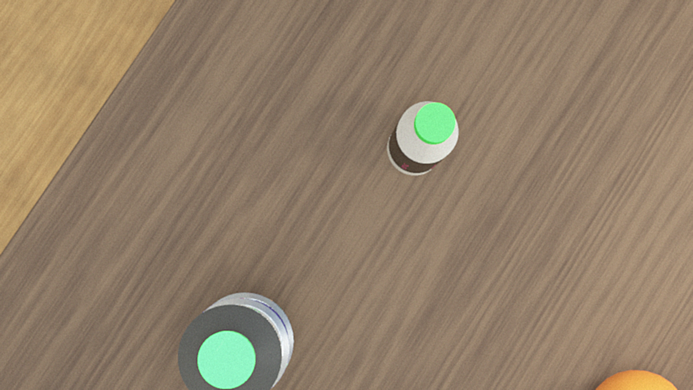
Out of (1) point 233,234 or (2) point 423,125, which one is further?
(1) point 233,234

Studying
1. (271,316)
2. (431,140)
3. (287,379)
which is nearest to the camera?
(271,316)

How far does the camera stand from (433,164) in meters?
0.90

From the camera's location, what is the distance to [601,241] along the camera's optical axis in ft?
3.16

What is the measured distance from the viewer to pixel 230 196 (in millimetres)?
949

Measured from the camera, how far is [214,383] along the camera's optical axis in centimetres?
58.3

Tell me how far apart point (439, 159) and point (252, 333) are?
1.000 feet

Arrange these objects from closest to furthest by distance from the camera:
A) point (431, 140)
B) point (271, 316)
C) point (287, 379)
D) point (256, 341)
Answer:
point (256, 341), point (271, 316), point (431, 140), point (287, 379)

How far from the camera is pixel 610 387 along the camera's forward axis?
2.944 feet

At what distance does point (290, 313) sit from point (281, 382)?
2.31 inches

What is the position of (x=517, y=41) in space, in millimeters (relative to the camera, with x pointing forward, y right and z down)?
(977, 152, -136)

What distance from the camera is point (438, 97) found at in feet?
3.17

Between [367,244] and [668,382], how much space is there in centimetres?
27.4

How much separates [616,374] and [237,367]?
0.44 m

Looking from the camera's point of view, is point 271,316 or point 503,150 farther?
point 503,150

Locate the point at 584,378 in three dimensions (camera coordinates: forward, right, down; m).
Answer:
(0.950, 0.205, 0.158)

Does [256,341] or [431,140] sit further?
[431,140]

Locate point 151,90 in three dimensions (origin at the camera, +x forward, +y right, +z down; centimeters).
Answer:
(95.4, -16.8, -9.0)

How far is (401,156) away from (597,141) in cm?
19.2

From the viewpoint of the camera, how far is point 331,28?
96.9cm

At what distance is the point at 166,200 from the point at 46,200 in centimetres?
10.2

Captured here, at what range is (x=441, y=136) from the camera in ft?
2.71

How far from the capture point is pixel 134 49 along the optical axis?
68.16 inches
